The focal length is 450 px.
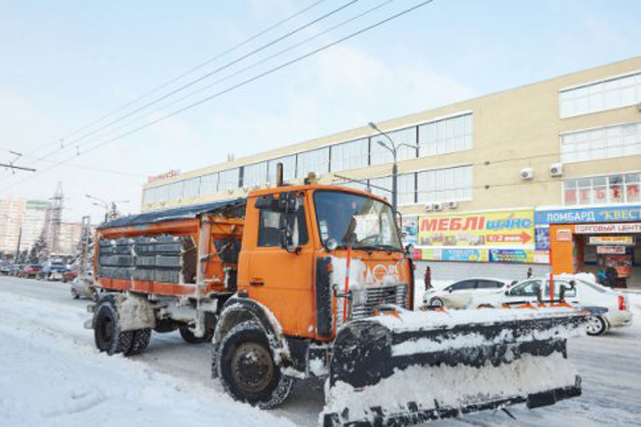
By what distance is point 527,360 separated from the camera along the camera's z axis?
4.72 metres

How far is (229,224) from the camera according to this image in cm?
663

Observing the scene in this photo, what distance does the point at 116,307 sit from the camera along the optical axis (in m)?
7.61

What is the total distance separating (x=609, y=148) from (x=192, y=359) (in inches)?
1111

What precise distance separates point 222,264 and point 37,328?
623 centimetres

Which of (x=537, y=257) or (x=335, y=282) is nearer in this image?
(x=335, y=282)

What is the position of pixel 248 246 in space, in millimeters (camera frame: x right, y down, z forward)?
(-881, 409, 5527)

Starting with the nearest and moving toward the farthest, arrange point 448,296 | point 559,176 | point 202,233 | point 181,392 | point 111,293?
1. point 181,392
2. point 202,233
3. point 111,293
4. point 448,296
5. point 559,176

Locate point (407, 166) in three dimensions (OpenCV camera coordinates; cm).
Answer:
(718, -391, 3731)

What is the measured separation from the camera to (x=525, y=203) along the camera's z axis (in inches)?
1186

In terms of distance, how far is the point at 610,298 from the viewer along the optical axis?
38.9ft

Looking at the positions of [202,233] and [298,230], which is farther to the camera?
[202,233]

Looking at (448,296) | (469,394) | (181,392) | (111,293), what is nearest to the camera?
(469,394)

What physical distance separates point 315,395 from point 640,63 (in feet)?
97.5

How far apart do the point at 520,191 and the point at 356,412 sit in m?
30.0

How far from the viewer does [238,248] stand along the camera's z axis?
6.48m

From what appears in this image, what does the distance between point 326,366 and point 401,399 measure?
0.78 meters

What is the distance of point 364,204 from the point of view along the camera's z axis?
539 centimetres

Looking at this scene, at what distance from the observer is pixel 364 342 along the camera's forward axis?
386 cm

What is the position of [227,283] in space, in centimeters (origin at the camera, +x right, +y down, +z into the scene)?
(-131, 99, 639)

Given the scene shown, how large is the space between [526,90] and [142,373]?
31600 millimetres

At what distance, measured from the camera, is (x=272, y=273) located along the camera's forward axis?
5.08 metres
